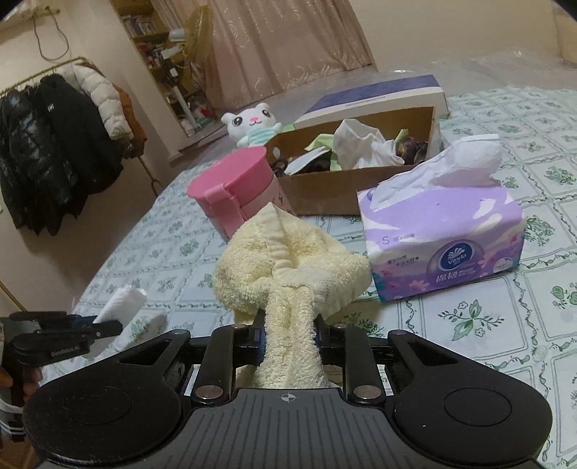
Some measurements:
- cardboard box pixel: column 346, row 187
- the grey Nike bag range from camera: not found
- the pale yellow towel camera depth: 131 mm
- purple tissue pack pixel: column 444, row 248
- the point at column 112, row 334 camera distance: 249 mm
